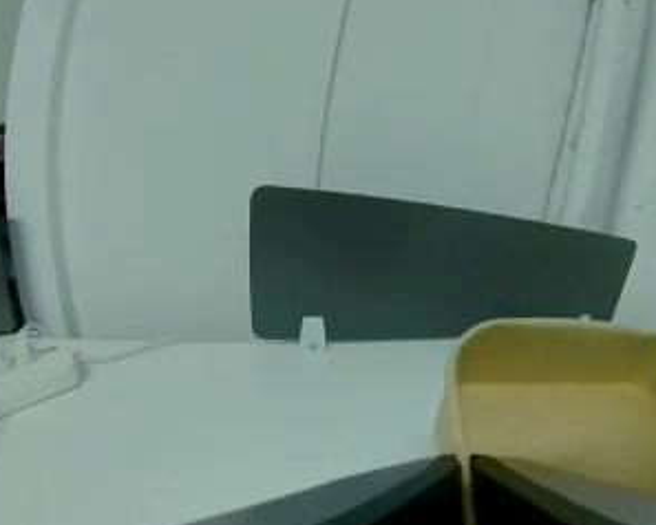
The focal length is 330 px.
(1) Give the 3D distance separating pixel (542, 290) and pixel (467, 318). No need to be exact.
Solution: 17 centimeters
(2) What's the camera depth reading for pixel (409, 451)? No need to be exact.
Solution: 35 centimeters
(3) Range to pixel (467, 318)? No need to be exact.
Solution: 57 centimeters
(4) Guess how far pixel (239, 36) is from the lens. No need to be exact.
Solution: 53 centimeters
